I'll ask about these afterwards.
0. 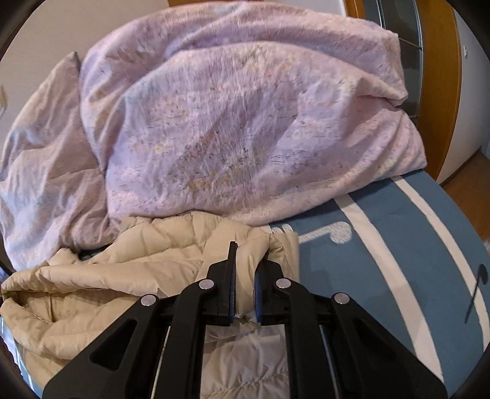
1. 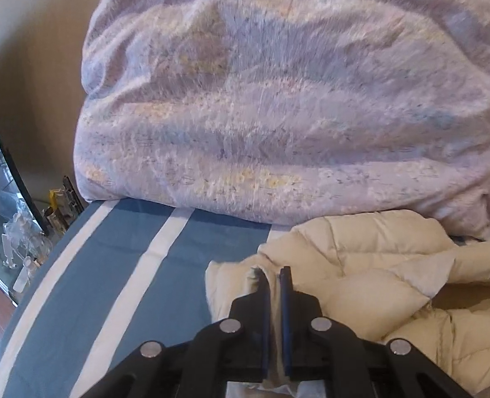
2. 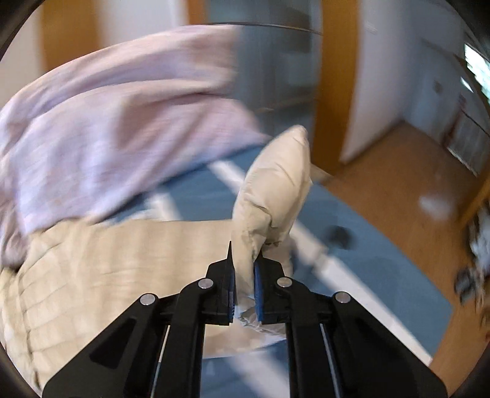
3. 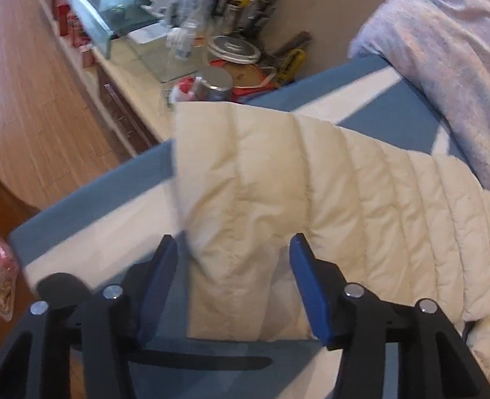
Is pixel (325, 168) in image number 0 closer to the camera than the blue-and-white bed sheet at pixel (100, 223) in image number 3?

No.

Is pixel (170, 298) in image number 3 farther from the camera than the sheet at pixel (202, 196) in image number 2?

No.

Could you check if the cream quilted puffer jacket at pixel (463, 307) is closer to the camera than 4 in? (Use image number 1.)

No.

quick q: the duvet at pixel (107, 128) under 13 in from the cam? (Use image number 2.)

Yes.

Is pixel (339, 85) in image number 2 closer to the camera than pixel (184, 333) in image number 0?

No.

